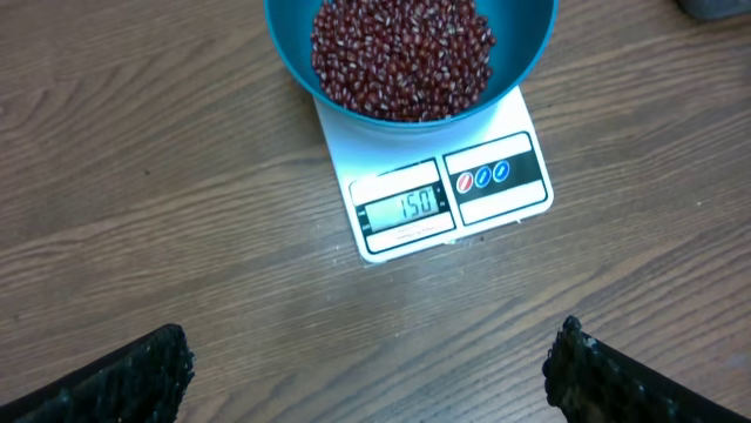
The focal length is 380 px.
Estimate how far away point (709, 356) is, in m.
0.283
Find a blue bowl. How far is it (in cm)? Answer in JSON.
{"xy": [520, 18], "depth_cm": 23.8}
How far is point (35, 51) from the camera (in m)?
0.322
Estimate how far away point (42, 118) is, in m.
0.314
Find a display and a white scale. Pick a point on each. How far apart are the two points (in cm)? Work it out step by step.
Display: pixel (405, 207), depth: about 28.4 cm
White scale: pixel (439, 183), depth: about 28.3 cm
Offset in the image plane: about 3.1 cm
Depth offset = 28.4 - 28.3 = 0.1 cm
Straight-line distance = sqrt(offset in the image plane^2 + depth offset^2) = sqrt(3.1^2 + 0.1^2) = 3.1 cm
